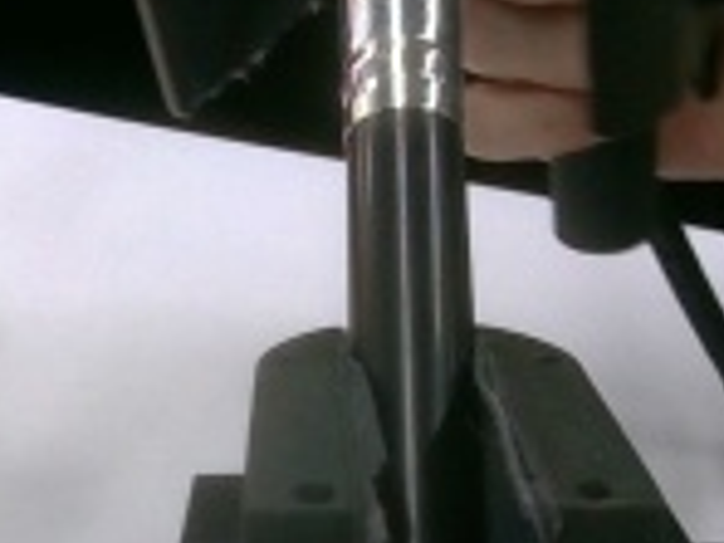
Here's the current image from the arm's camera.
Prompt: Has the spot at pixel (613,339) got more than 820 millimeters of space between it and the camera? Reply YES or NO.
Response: NO

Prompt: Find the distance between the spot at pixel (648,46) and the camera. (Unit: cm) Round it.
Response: The spot at pixel (648,46) sits about 12 centimeters away.

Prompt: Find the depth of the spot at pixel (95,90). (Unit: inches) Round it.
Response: I'd say 46 inches.

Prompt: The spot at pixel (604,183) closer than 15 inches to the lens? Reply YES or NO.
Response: YES

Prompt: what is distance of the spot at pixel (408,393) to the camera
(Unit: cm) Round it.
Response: 9 centimeters.

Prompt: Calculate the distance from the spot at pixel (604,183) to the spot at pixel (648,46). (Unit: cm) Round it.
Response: It comes to 15 centimeters.

